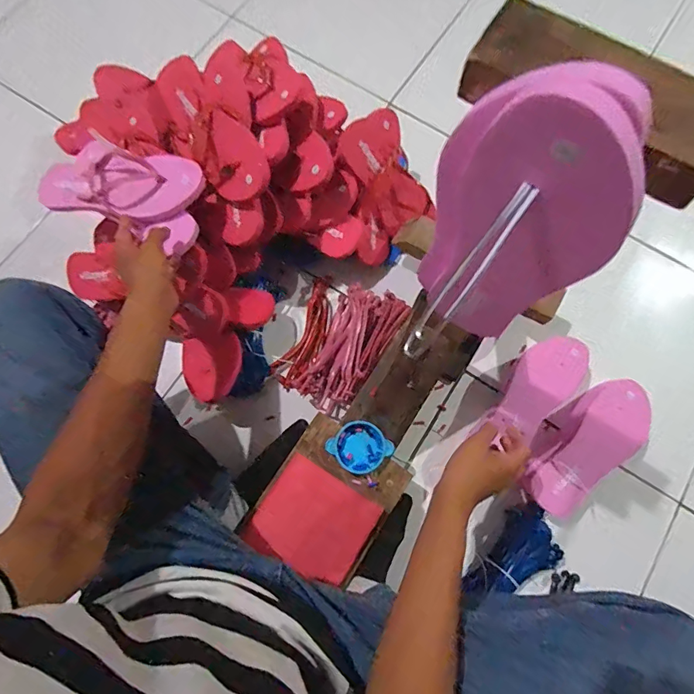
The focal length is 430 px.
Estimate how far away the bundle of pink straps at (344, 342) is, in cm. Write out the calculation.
Endpoints: (388, 292), (314, 405)
True span ~ 23.1 cm
Span in the image = sqrt((388 - 314)**2 + (405 - 292)**2) = 135 px
Depth = focal length * true span / span in the image = 430 * 23.1 / 135 = 73.6 cm
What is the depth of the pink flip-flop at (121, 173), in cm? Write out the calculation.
Endpoints: (48, 168), (202, 191)
True span ~ 21.2 cm
Span in the image = sqrt((202 - 48)**2 + (191 - 168)**2) = 156 px
Depth = focal length * true span / span in the image = 430 * 21.2 / 156 = 58.4 cm
